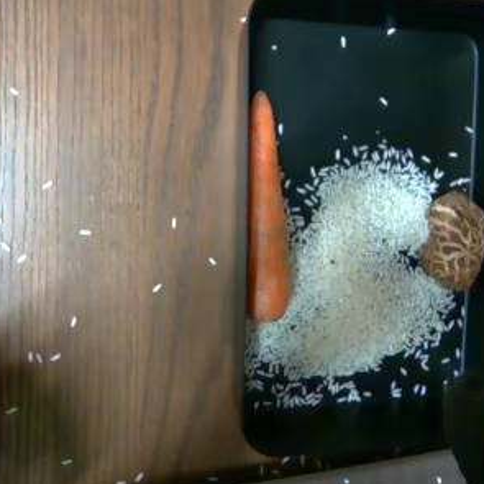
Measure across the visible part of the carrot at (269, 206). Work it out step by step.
Physical span ≈ 12.5 cm
Edges: (268, 320), (270, 107)
Apparent span = √((270 - 268)² + (320 - 107)²) = 213 px
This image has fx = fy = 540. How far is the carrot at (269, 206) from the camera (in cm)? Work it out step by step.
Depth = focal length · physical span / apparent span = 540 · 12.5 / 213 = 31.7 cm
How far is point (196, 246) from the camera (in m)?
0.328
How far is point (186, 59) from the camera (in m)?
0.317
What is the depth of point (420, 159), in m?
0.351
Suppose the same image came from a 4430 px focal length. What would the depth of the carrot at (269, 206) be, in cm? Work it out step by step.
Depth = focal length · physical span / apparent span = 4430 · 12.5 / 213 = 260.0 cm
